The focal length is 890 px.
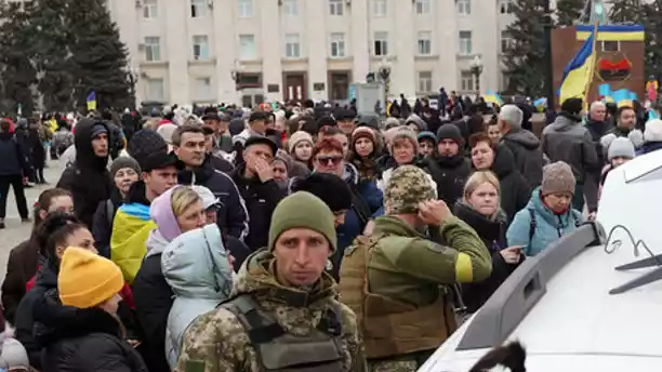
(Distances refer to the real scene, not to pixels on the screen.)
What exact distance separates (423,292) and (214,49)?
6902 cm

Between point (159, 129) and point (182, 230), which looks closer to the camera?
point (182, 230)

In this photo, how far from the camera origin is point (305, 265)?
2867 millimetres

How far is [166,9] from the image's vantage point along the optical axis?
7109 cm

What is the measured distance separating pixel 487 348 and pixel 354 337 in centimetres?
74

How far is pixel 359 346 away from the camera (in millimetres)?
3072

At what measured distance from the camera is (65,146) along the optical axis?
2888 cm

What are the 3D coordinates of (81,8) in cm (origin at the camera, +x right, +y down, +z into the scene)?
(-1641, -1174, 6152)

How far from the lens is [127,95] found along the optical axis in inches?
2464

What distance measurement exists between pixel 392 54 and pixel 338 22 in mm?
5019

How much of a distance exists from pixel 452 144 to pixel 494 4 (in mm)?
68243

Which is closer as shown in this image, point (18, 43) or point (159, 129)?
point (159, 129)

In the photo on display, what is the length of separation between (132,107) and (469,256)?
194 feet

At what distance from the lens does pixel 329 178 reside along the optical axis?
4743mm

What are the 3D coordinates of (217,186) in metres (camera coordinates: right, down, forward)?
(-0.80, 0.01, 6.49)

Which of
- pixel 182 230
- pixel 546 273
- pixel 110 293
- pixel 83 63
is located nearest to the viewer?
pixel 546 273

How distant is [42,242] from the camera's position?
485 cm

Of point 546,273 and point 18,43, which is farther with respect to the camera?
point 18,43

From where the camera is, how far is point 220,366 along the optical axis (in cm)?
278

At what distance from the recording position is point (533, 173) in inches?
362

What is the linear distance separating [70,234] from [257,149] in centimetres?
247

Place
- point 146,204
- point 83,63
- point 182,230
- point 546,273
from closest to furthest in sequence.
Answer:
1. point 546,273
2. point 182,230
3. point 146,204
4. point 83,63

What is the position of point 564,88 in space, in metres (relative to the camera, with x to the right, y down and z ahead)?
(4.02, -1.70, 15.18)
